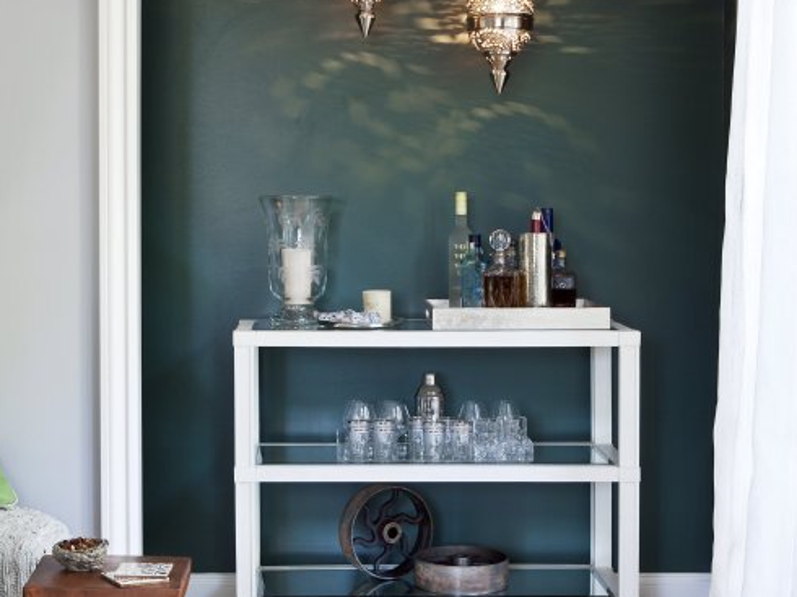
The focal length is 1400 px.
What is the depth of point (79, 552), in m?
2.94
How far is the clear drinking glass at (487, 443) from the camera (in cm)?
389.8
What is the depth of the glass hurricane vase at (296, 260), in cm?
395.1
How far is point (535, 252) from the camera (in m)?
3.91
